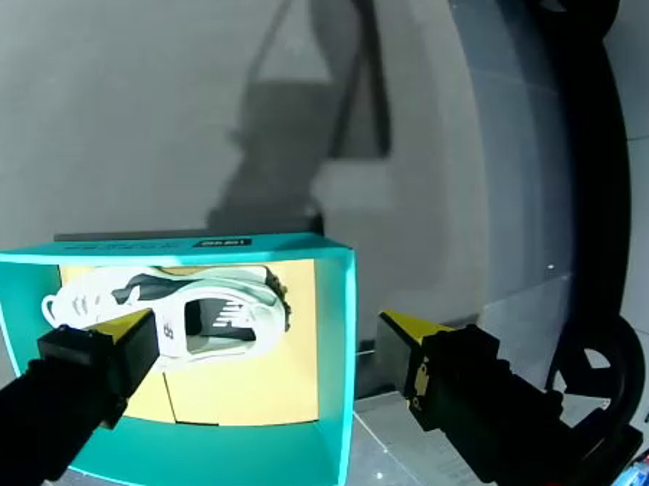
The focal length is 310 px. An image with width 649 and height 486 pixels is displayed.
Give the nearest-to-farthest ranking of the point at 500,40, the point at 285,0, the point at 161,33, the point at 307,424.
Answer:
the point at 161,33, the point at 285,0, the point at 307,424, the point at 500,40

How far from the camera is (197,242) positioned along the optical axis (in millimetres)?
295

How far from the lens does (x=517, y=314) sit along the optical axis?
1.35 meters

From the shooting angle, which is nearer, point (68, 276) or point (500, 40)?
point (68, 276)

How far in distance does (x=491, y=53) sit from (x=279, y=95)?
141.2 centimetres

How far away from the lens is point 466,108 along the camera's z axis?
1.345 ft

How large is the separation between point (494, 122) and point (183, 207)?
4.504 ft

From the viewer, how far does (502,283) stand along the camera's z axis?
1.29 meters

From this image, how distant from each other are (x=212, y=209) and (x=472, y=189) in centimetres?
37.5

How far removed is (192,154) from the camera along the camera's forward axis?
33.4 centimetres

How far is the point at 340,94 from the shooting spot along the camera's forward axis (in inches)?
14.35

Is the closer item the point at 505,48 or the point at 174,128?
the point at 174,128

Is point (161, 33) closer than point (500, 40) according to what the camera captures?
Yes

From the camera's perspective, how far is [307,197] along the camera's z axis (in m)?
0.37

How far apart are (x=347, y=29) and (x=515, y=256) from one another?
4.489 feet

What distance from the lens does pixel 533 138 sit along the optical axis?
1.25 m

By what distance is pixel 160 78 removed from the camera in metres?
0.31

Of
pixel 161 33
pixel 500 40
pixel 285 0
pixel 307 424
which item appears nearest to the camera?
pixel 161 33

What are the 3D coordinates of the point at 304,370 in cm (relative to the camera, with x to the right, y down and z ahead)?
(-2.2, 17.5, 39.2)

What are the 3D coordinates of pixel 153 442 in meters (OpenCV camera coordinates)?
(-0.219, 0.292, 0.309)

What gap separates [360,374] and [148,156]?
0.42 metres

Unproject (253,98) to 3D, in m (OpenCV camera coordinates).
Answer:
(-0.085, -0.180, 0.342)

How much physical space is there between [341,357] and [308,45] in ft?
1.25
